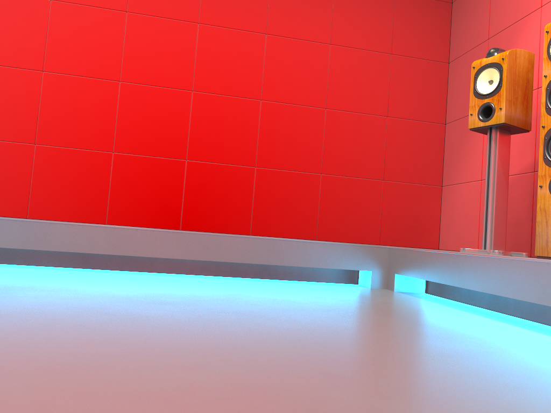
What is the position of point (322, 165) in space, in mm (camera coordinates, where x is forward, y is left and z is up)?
(3590, -354, 310)

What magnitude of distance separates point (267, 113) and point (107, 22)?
127cm

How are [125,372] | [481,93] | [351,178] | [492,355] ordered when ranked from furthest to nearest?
[351,178] → [481,93] → [492,355] → [125,372]

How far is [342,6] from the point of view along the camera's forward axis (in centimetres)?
368

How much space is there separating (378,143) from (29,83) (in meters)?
2.51

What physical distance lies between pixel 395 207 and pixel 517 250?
3.30 ft

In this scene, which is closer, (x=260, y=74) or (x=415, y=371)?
(x=415, y=371)

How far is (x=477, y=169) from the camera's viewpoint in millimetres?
3350

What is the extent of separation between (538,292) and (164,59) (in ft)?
9.13

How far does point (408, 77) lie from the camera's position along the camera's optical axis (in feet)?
12.3

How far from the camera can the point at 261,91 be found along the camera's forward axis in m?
3.53

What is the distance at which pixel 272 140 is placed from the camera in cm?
352

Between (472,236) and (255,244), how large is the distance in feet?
5.36

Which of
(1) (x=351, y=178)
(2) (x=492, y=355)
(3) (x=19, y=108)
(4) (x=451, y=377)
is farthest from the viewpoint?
(1) (x=351, y=178)

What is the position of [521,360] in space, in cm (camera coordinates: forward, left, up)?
(120, -62, -38)

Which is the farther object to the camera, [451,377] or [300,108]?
[300,108]

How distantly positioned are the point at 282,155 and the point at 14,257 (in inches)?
73.5

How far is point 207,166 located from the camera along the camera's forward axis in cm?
342

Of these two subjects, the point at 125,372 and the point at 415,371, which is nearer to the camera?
the point at 125,372

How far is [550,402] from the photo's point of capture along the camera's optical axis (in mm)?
867

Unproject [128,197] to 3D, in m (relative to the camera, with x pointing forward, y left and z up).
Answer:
(3.30, 1.01, 0.06)

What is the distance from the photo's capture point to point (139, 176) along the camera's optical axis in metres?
3.32

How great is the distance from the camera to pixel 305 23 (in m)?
3.61
